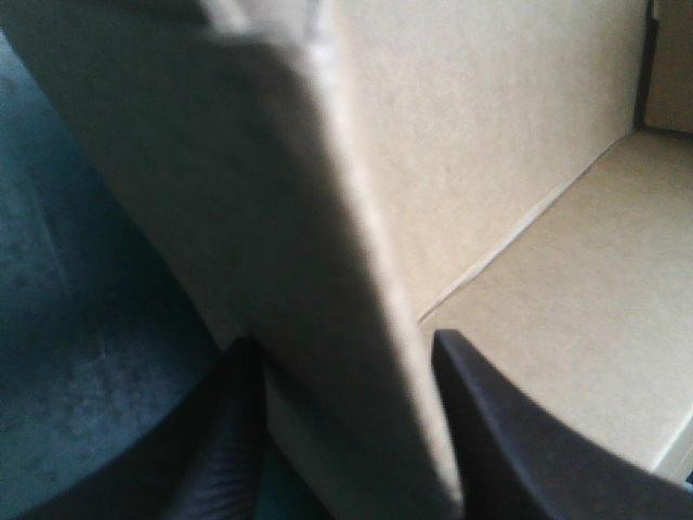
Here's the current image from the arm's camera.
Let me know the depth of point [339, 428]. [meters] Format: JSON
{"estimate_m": 0.110}
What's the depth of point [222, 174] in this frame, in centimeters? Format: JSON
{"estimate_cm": 7.2}
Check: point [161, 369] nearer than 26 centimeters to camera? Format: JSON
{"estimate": true}
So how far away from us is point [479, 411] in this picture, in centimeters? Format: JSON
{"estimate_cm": 8.5}
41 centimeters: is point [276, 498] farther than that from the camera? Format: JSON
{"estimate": false}
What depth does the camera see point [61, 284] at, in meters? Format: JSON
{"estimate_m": 0.161}
